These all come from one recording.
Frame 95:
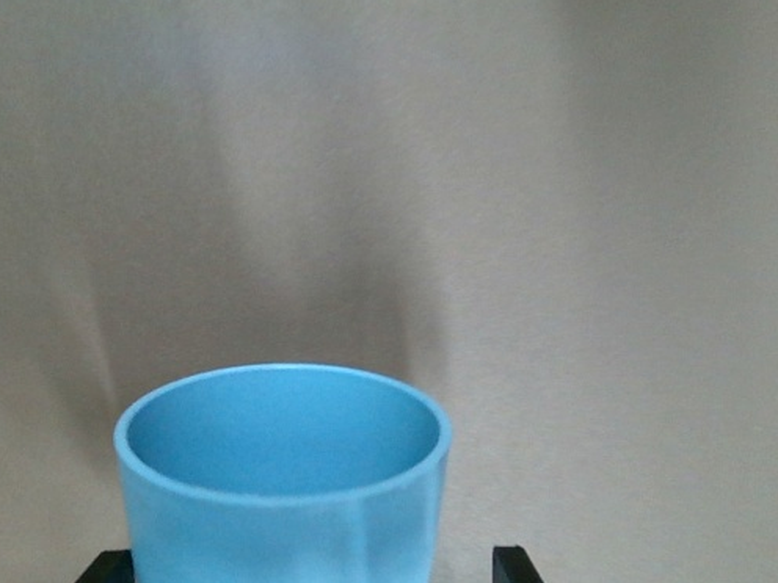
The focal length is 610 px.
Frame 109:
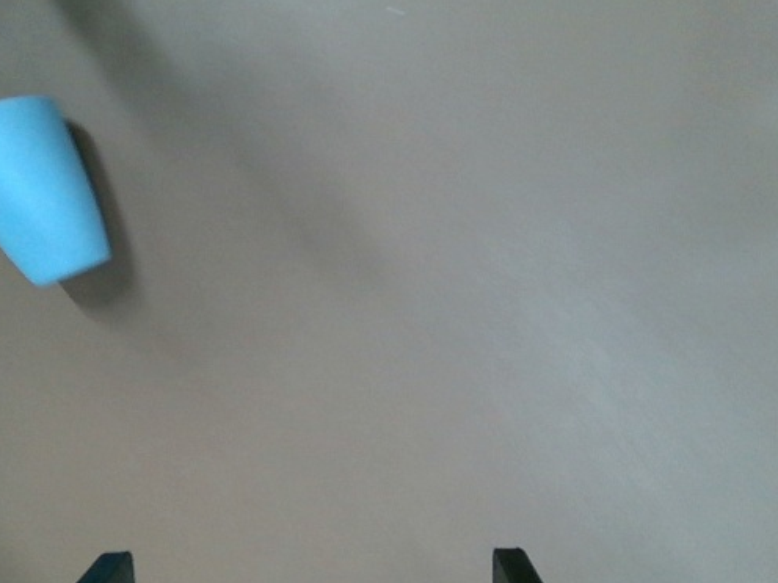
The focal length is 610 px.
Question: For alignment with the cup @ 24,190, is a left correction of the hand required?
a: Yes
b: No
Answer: a

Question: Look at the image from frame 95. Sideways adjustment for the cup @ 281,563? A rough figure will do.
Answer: 4 mm left

